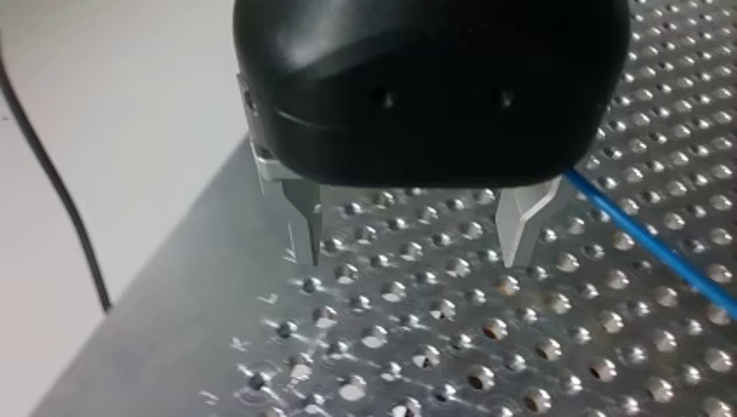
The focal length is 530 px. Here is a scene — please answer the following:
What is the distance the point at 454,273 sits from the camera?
214 mm

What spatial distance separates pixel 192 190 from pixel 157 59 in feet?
0.30

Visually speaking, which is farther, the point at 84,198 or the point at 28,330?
the point at 84,198

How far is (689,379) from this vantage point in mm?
191

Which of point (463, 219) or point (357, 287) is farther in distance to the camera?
point (463, 219)

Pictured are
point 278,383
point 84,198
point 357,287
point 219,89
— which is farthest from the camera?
point 219,89

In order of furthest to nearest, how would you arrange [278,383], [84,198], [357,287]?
[84,198], [357,287], [278,383]

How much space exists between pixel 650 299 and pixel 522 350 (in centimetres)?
5.9

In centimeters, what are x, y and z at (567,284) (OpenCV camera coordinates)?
(7.7, 2.3, 21.0)

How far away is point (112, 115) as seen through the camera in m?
0.25

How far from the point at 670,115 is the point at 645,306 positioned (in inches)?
4.60

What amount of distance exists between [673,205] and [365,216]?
0.14 m

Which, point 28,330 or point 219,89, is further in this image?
point 219,89

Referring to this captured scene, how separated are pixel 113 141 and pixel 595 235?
0.713 ft

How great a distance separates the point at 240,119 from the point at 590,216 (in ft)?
0.55

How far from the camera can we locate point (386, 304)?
0.657 feet

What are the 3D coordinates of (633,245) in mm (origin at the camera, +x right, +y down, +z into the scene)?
(109, 9, 222)

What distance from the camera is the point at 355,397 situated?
0.18 m

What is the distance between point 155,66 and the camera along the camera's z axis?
0.27 metres

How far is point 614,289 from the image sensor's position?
0.21 meters

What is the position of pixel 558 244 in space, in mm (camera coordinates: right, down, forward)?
(77, 8, 221)

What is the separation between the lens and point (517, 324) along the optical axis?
0.20 m

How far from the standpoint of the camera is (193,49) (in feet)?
0.92
